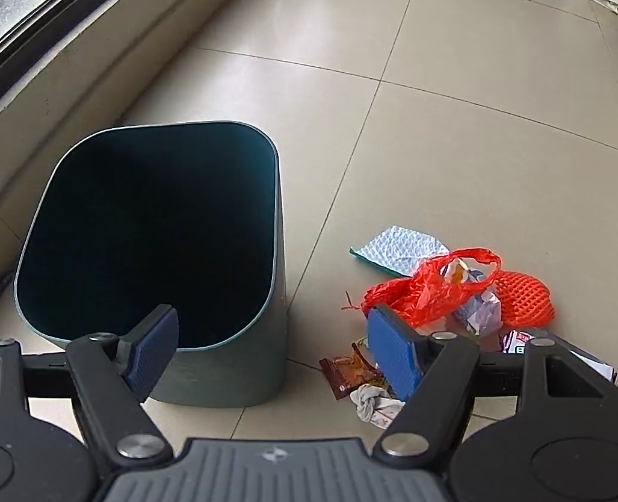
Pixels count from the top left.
Could you figure out which of pixel 399,302 and pixel 157,180 is farther away?
=> pixel 399,302
Which has the larger depth value, pixel 505,176 or the red bag at 428,286?
=> pixel 505,176
How long would a straight line from the red bag at 428,286 to the dark green bin at 157,238 be? Measure in cm. Leave out the unit.
=> 33.0
Need depth of pixel 574,65 from the camera. Measure in cm. Leave out the unit.
=> 94.6
what depth is the dark green bin at 157,238 at
Measure in cm. Leave out the unit.
=> 52.2
